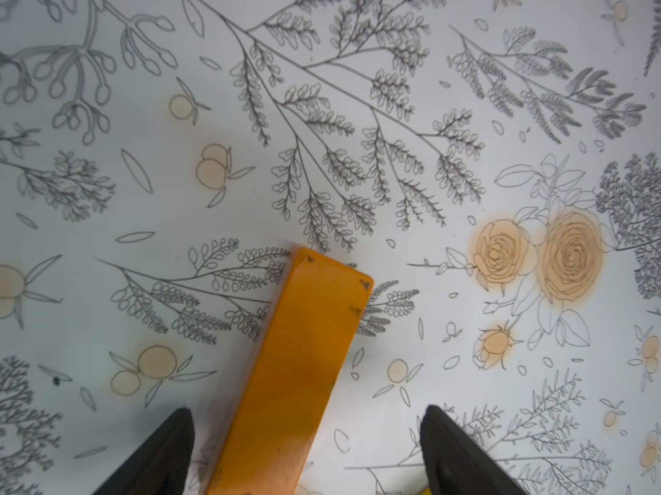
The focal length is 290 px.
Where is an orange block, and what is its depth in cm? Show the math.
Position in the image: (302, 358)
Endpoints: (247, 380), (325, 408)
Apparent size = sqrt((325 - 247)^2 + (408 - 380)^2) = 83 px
Actual size ≈ 2.8 cm
Distance from the camera = focal length * actual size / apparent size = 290 * 2.8 / 83 = 9.8 cm
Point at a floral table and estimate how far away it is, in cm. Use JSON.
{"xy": [332, 89], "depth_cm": 10.1}
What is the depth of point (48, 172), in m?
0.083
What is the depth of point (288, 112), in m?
0.098
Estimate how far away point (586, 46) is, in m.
0.126
